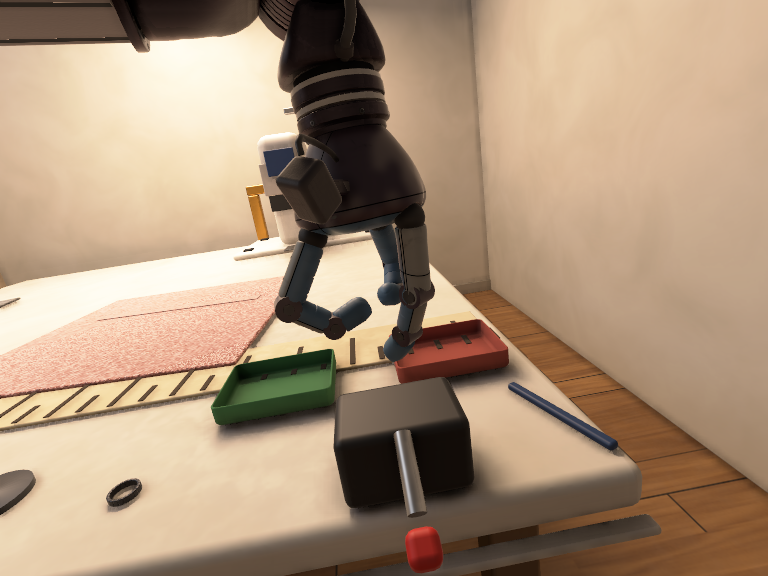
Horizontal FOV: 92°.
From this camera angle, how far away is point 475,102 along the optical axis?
9.055 ft

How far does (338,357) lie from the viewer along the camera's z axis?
67.0cm

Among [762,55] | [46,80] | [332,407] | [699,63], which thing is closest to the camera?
[332,407]

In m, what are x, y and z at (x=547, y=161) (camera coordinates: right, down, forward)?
(0.852, -0.659, 1.945)

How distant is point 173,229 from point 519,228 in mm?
2490

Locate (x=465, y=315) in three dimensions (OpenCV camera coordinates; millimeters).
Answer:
(169, 57, 772)

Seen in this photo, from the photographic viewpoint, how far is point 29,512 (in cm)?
42.2

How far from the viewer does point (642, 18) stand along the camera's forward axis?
1227mm

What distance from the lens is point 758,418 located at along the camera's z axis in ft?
3.485

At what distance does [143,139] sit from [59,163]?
0.609 m

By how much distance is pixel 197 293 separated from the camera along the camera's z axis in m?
1.296

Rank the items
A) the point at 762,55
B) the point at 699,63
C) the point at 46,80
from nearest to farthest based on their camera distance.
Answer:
the point at 762,55 < the point at 699,63 < the point at 46,80

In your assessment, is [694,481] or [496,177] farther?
[496,177]

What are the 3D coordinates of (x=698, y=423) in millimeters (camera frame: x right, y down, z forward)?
(1071, 461, 1270)

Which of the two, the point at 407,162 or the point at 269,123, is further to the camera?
the point at 269,123

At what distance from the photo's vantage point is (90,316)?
3.942 feet

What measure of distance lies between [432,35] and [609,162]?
70.36 inches

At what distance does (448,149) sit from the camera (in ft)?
9.291

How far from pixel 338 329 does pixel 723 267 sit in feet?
4.347

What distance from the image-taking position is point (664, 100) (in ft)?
3.922

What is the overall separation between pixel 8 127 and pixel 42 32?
11.363ft

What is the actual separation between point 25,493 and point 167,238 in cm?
272.9

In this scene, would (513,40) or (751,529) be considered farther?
(513,40)
